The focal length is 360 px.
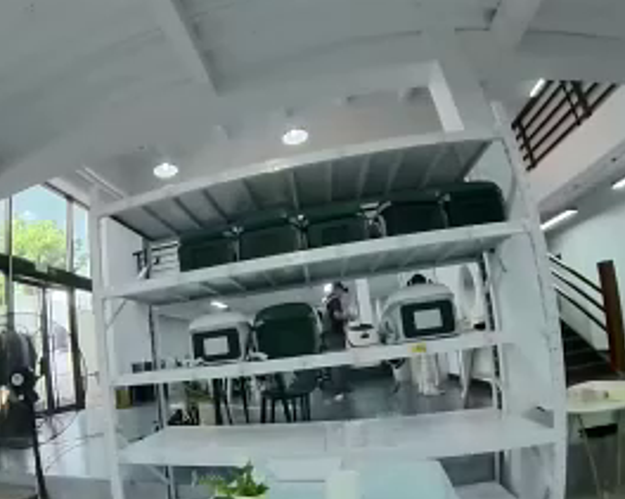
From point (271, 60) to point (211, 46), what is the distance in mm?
418

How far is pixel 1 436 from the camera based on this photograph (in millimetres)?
2762

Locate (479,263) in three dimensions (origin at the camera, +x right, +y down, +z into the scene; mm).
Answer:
(954, 57, 2059)

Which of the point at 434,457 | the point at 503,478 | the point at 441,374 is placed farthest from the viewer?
the point at 441,374

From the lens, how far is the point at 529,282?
1.886 metres

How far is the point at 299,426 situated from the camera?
177.1 centimetres

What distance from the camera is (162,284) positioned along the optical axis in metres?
1.491

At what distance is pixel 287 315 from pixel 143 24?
1841mm

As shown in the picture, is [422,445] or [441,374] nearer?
[422,445]

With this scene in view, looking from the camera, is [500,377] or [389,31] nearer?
[500,377]

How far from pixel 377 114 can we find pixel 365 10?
3950 mm

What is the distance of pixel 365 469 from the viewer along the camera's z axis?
105.2 centimetres

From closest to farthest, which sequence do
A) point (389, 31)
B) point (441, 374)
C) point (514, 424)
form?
point (514, 424) < point (389, 31) < point (441, 374)

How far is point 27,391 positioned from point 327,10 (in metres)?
3.029

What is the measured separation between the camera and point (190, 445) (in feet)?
4.791

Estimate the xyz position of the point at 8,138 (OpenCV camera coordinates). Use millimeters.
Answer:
(-2303, -1022, 2186)

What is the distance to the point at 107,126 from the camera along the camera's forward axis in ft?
7.733

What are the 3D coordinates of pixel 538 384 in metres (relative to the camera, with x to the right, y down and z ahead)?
(1.231, 0.645, 1.745)

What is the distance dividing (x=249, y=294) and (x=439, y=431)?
124.1 centimetres

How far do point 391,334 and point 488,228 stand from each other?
61.4cm

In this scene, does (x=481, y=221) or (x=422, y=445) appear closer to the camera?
(x=422, y=445)

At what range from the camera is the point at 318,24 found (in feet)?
7.156

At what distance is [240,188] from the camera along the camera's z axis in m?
1.775
